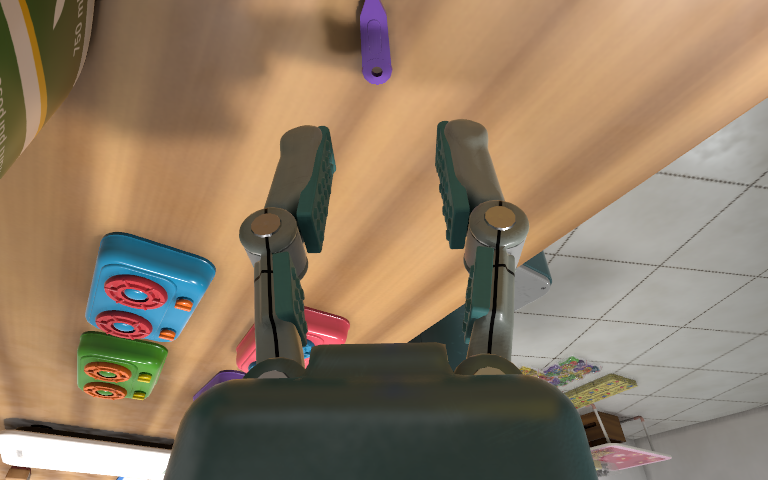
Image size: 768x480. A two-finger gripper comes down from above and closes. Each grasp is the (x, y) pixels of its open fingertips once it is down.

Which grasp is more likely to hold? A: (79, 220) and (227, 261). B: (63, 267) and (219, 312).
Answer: B

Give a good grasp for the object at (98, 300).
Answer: [[74, 269], [212, 308]]

